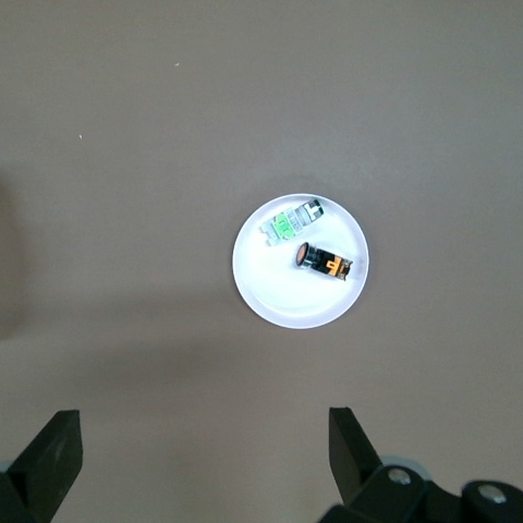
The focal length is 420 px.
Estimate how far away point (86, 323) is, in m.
0.612
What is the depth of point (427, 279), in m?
0.584
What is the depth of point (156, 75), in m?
0.576
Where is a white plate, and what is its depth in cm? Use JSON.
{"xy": [293, 296], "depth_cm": 59.3}
